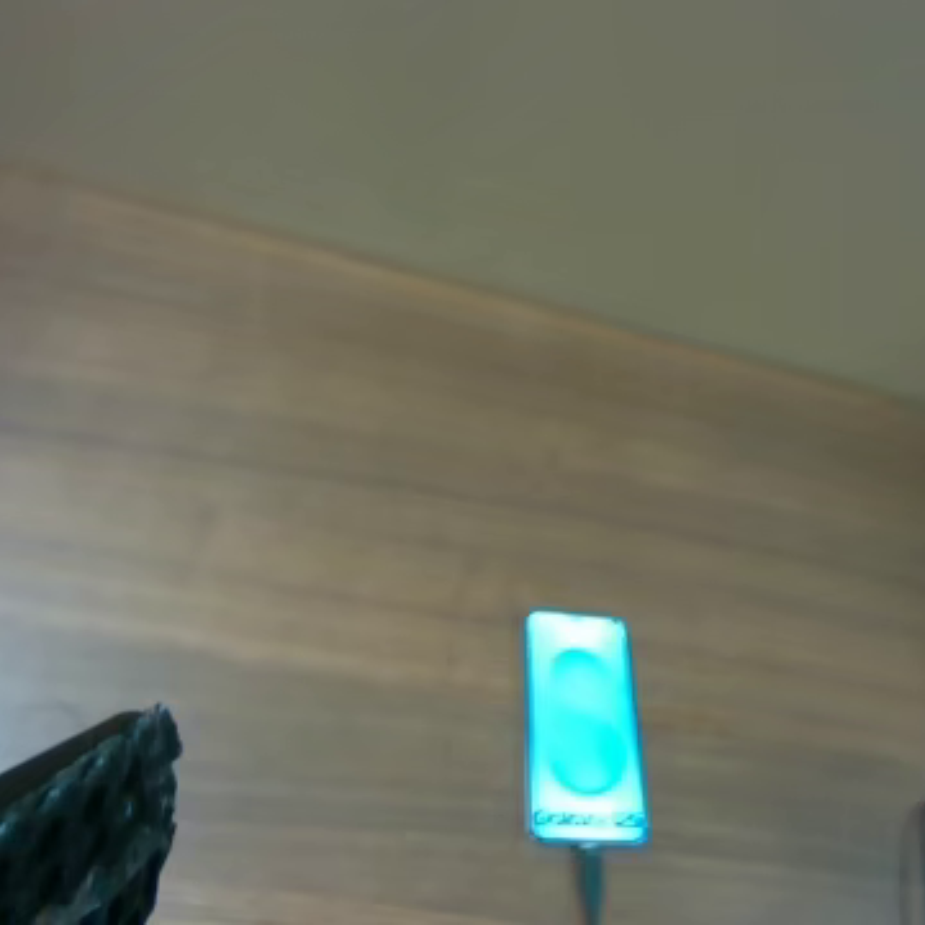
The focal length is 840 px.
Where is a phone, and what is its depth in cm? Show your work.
Pixel: (584, 756)
Edge pixels: (584, 614), (588, 843)
Apparent size = √((588 − 584)² + (843 − 614)²) = 229 px
True size ≈ 14.4 cm
Distance from the camera = focal length × true size / apparent size = 840 × 14.4 / 229 = 52.8 cm
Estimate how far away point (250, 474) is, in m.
0.55
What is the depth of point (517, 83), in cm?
60.6
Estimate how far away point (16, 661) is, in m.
0.44
